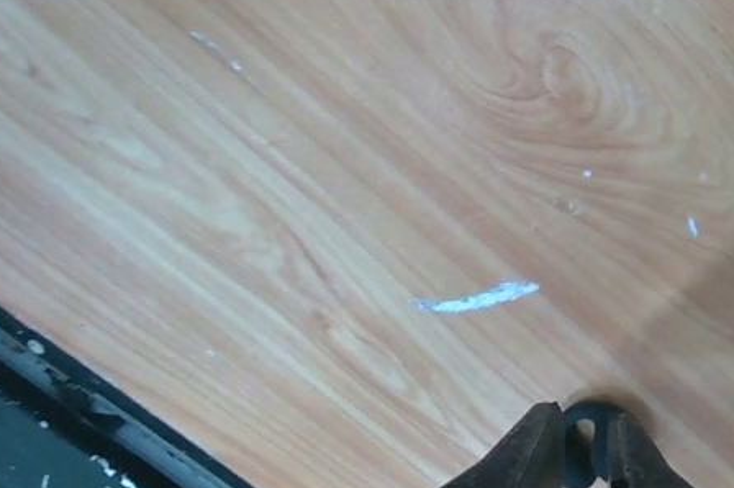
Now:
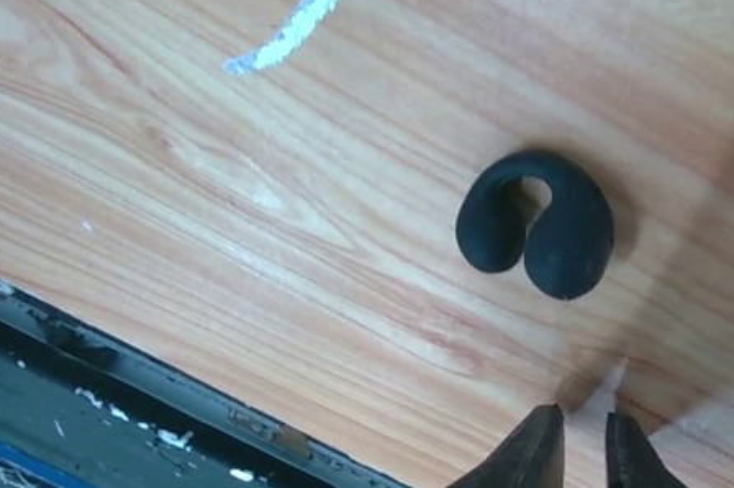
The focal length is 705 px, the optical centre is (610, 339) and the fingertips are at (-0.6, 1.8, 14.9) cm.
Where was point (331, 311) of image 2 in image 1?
[402, 459]
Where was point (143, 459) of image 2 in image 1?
out of view
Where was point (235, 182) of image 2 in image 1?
[373, 365]
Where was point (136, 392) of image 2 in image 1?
[144, 464]
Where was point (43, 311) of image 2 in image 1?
[64, 374]
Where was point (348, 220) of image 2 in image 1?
[454, 410]
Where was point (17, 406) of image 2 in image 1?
[5, 455]
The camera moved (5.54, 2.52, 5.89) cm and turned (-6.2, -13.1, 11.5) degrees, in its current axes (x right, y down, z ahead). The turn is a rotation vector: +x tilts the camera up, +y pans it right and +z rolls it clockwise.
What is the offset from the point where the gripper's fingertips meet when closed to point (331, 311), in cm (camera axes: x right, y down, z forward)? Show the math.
Match in image 1: (402, 459)
Lens distortion: small
Without the rotation = (402, 459) rotated by (6.2, 13.1, -11.5) degrees = (589, 400)
Parallax in x = 589 - 331 = 258 px
Pixels from centre = 589 - 610 = -21 px
Depth = (focal length × move right - pixels from centre × move ahead) / parallax = (705 × 5.54 - (-21) × 5.89) / 258 = (3905.7 - (-123.69)) / 258 = 4029.39 / 258 = 15.6 cm
Right of the camera = (x - centre x) × depth / focal length = (331 - 610) × 15.6 / 705 = -6.2 cm
Down from the camera = (y - centre y) × depth / focal length = (311 - 339) × 15.6 / 705 = -0.6 cm
From the fingertips = (right, down, depth) - fingertips = (-6.2, -0.6, 15.6) - (-0.6, 1.8, 14.9) = (-5.6, -2.4, 0.7) cm
Between the fingers? no
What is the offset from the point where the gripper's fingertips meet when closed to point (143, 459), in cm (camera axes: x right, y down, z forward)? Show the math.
Match in image 1: out of view, so can't triangulate
Depth ≈ 22.8 cm
Right of the camera ≈ -15.3 cm
Down from the camera ≈ 3.9 cm
From the fingertips = (right, down, depth) - fingertips = (-15.3, 3.9, 22.8) - (-0.6, 1.8, 14.9) = (-14.7, 2.1, 7.9) cm
Between the fingers? no
